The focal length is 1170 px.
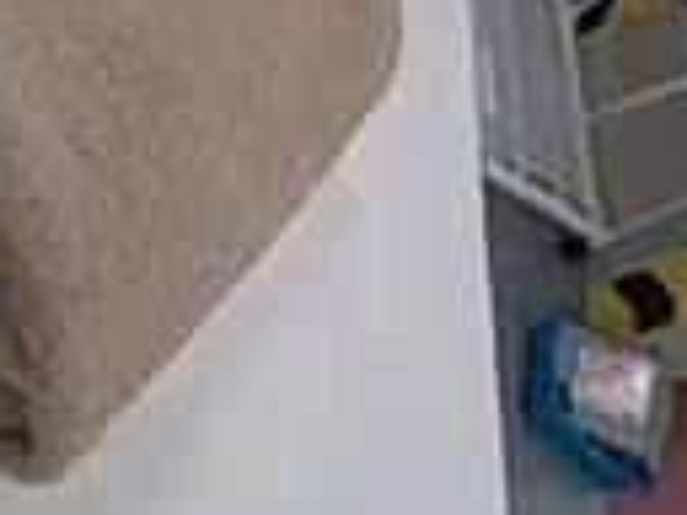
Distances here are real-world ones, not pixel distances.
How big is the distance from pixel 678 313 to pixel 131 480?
77.64 inches

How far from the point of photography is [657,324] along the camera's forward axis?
7.072 ft

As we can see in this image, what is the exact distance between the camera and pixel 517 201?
2153 mm

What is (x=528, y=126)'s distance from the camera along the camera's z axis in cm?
213.2

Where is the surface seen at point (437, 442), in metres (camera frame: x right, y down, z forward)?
(0.028, 0.055, 0.350)

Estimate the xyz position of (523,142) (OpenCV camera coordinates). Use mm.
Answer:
(321, -208, 2100)

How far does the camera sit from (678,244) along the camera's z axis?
2102 millimetres

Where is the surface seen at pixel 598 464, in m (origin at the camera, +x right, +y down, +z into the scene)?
(0.427, 0.347, 1.975)

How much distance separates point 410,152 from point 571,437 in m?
1.612

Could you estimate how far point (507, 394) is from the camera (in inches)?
76.29

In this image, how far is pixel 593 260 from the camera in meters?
2.215

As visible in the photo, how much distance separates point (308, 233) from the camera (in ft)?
1.111

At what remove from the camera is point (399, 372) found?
34.8 centimetres

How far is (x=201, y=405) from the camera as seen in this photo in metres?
0.287
